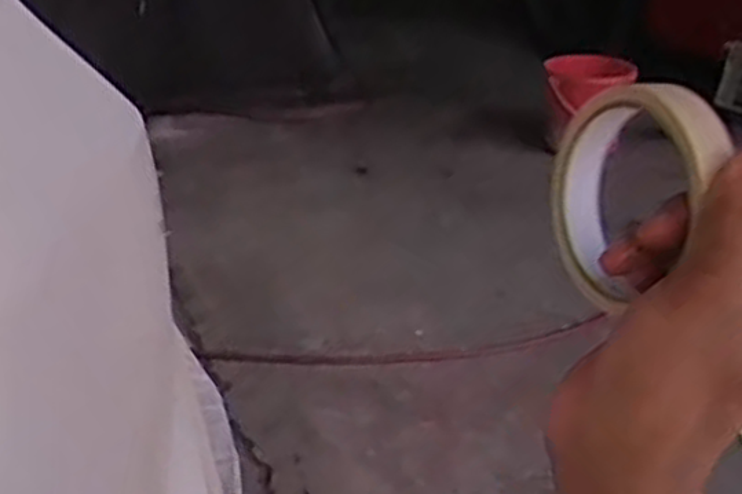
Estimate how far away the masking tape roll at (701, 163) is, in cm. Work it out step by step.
Edge pixels: (706, 101), (575, 285)
Actual size: about 9.4 cm
Size in pixels = sqrt((706 - 575)^2 + (285 - 101)^2) = 226 px
Focal length: about 960 px
Depth = focal length * actual size / size in pixels = 960 * 9.4 / 226 = 39.9 cm
